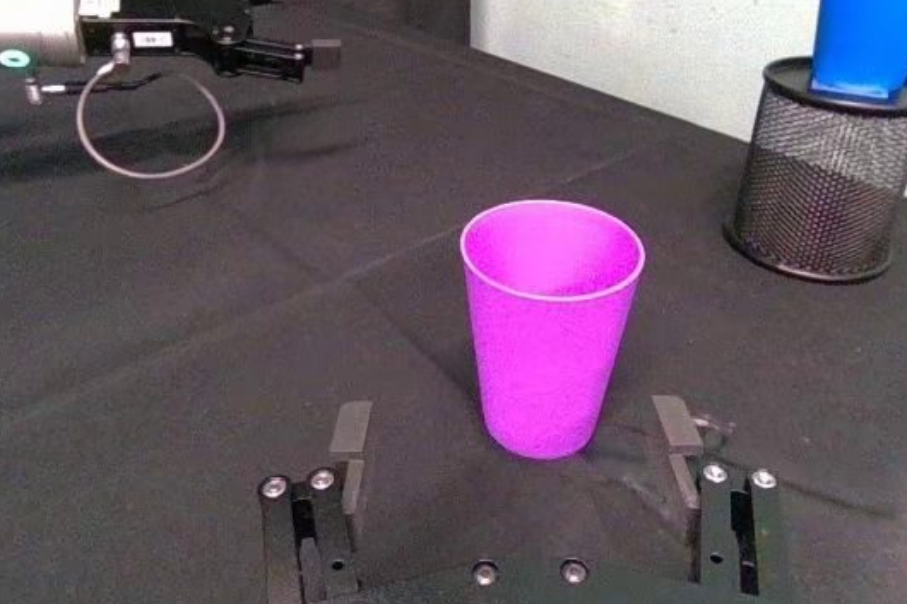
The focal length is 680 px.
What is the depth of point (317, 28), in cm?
81.5
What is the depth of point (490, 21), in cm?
112.8
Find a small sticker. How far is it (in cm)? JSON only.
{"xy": [142, 40], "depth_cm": 40.0}
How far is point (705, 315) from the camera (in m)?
0.330
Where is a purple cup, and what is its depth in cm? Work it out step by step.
Location: (553, 267)
Opposite edges: (552, 201), (552, 457)
Apparent span = 457 - 201 = 256 px
True span ≈ 9.6 cm
Depth = focal length · true span / apparent span = 680 · 9.6 / 256 = 25.5 cm
